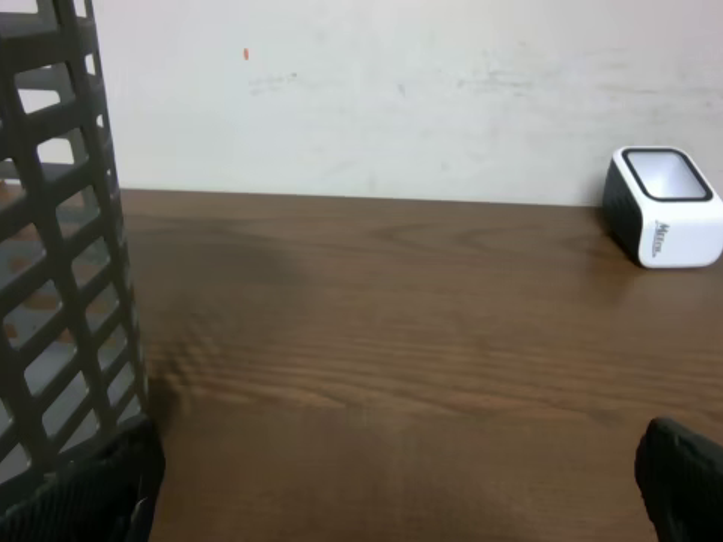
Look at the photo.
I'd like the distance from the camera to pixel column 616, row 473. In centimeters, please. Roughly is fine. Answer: Close to 27 centimeters.
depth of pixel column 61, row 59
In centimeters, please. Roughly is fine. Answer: Its depth is about 18 centimeters.
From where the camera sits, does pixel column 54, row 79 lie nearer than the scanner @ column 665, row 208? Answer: Yep
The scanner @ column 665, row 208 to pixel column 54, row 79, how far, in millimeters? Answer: They're about 470 millimeters apart.
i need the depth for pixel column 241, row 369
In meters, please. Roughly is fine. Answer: Pixel column 241, row 369 sits about 0.36 meters away.
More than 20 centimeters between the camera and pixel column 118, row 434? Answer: Nope
